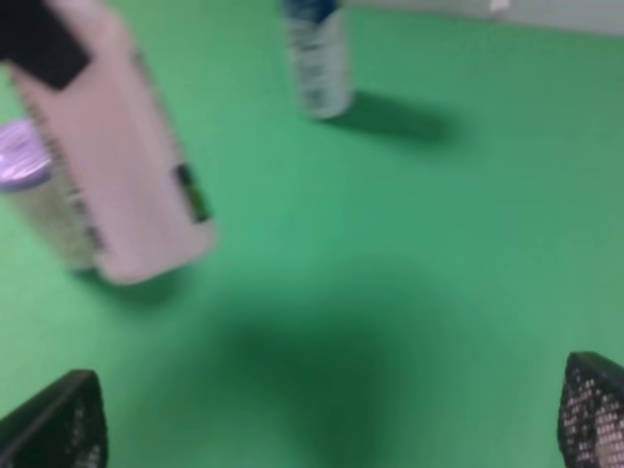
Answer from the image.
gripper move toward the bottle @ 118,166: left: 82 millimetres, up: 9 millimetres, forward: 136 millimetres
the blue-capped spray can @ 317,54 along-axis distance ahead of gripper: 375 millimetres
